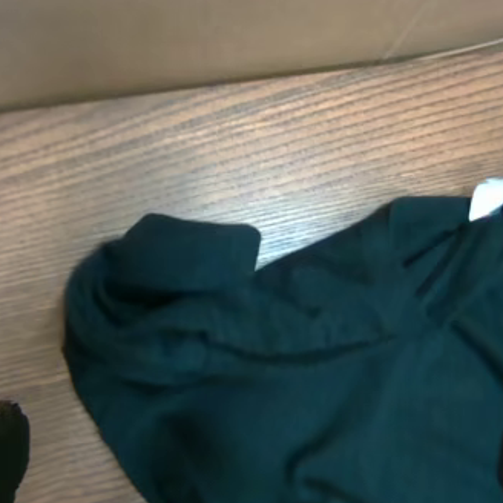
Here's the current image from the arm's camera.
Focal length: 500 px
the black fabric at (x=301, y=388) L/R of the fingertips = right
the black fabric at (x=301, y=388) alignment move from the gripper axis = 0.8 in right; 5.3 in down
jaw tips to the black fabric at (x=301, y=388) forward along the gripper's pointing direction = 6.5 in
